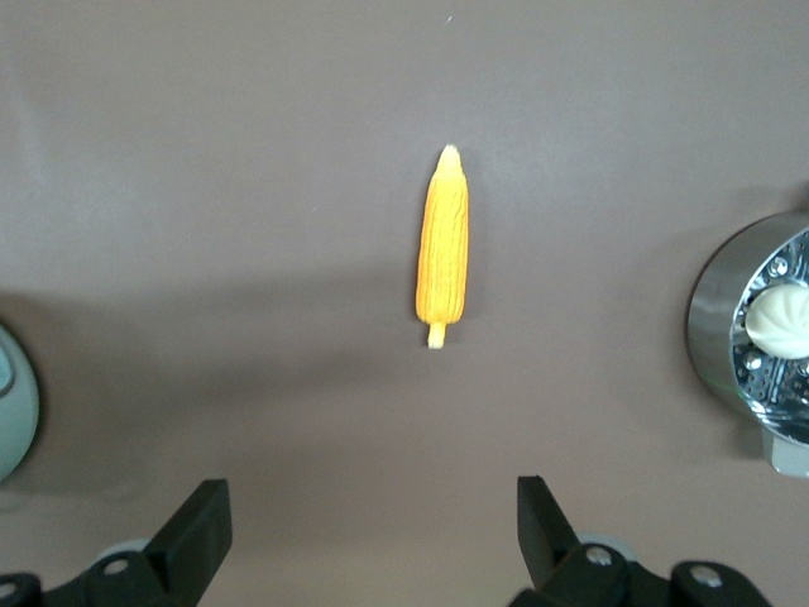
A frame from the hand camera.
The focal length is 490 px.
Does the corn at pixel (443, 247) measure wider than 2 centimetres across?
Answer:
Yes
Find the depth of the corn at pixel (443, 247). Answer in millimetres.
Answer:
495 millimetres
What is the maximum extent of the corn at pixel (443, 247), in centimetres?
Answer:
21.2 centimetres
